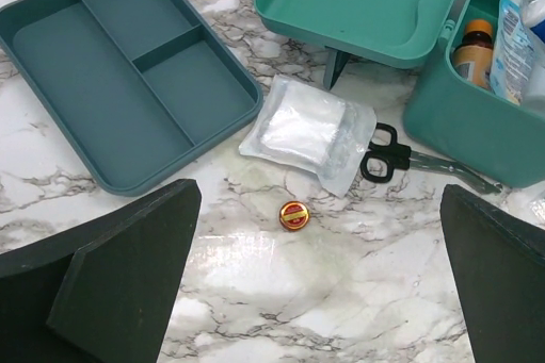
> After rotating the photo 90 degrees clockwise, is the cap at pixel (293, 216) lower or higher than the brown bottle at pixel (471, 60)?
higher
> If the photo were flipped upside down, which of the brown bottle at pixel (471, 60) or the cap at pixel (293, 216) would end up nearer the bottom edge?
the brown bottle
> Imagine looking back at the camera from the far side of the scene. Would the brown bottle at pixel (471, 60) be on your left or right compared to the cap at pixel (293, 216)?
left
